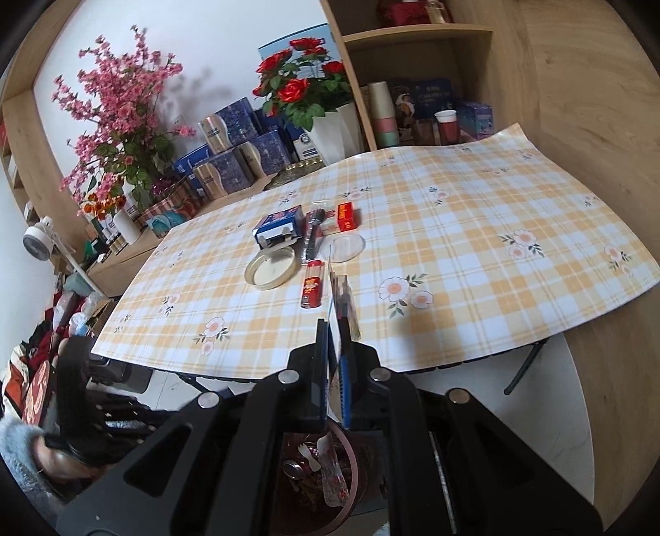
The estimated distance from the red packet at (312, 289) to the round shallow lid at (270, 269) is 4 inches.
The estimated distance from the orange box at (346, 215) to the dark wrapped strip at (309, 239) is 3 inches.
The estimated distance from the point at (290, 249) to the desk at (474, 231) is 11 inches.
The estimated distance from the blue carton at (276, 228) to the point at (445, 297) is 11 inches.
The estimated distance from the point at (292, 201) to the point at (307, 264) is 10 inches.
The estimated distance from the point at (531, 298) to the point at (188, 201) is 43 inches.
